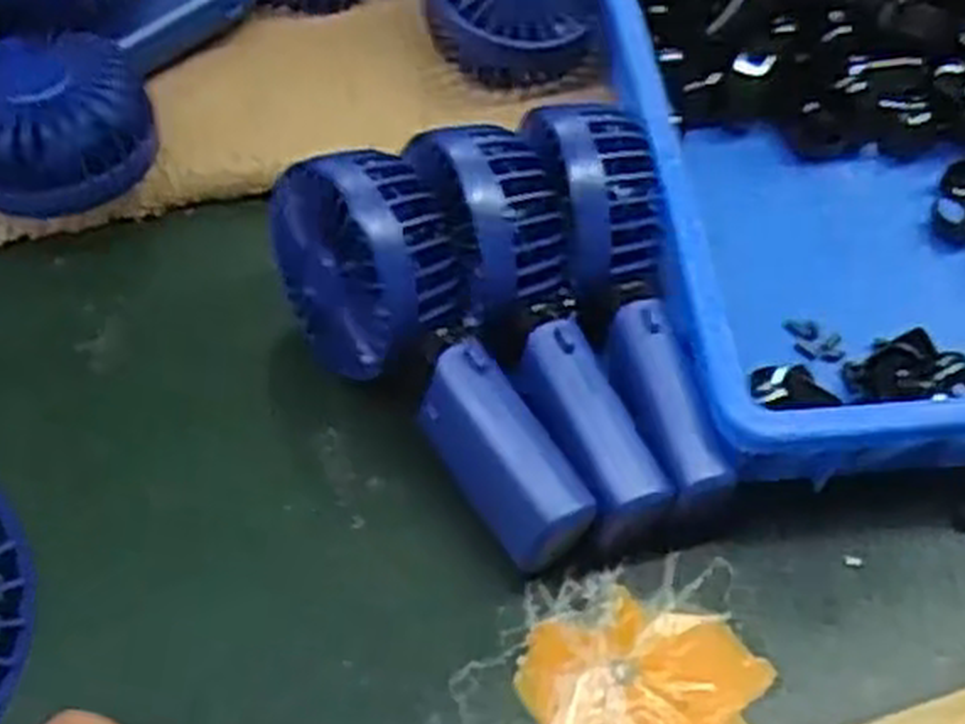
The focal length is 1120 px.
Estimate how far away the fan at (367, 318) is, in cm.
43.3
